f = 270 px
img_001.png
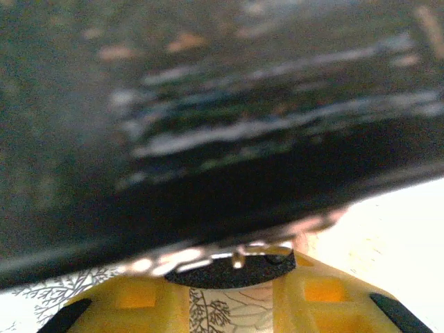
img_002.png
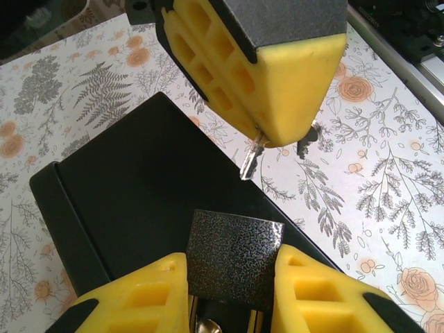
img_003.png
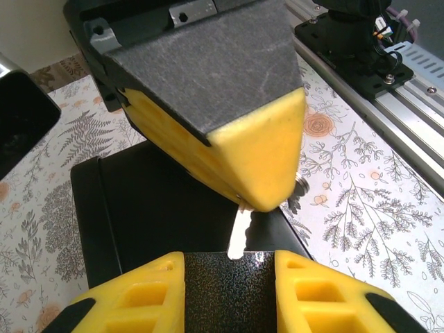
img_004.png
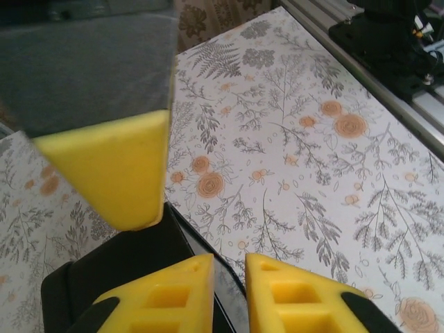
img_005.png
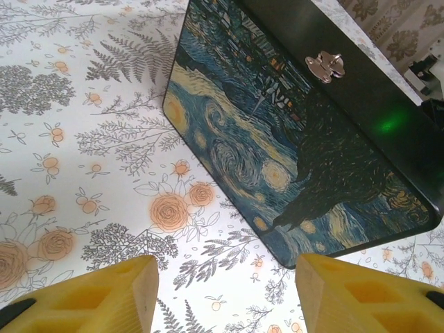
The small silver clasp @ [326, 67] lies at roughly 19 centimetres from the camera.
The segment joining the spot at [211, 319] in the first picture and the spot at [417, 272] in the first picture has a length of 8 centimetres.
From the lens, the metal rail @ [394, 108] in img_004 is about 35 centimetres away.
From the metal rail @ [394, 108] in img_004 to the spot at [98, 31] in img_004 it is 39 centimetres.
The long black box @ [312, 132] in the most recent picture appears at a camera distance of 19 centimetres.
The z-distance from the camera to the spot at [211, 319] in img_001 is 10 centimetres.
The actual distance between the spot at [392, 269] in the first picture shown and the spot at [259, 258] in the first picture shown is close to 7 centimetres.
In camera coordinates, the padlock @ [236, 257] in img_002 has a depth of 9 centimetres.
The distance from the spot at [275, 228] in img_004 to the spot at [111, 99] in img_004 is 27 centimetres.
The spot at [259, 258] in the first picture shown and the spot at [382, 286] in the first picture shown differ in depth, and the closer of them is the spot at [259, 258] in the first picture shown.
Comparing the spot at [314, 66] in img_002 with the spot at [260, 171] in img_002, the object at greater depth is the spot at [260, 171] in img_002.
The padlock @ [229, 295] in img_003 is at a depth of 8 centimetres.
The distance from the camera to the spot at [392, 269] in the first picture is 11 centimetres.
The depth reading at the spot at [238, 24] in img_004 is 63 centimetres.
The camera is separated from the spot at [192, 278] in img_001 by 7 centimetres.
